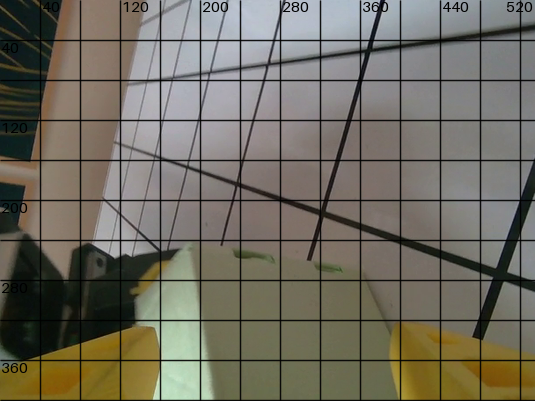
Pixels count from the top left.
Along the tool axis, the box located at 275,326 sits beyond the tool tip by 2.7 cm.
